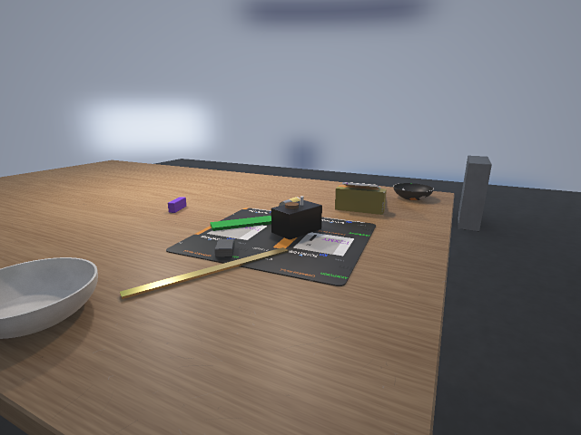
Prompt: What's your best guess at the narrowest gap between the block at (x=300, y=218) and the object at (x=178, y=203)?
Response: About 9.9 in

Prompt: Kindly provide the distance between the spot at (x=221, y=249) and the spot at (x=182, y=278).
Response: About 3.2 in

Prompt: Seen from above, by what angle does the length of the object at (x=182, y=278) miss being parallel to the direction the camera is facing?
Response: About 55°

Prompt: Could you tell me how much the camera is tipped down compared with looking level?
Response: About 18°

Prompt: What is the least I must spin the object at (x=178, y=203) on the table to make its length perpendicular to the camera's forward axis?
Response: About 79°

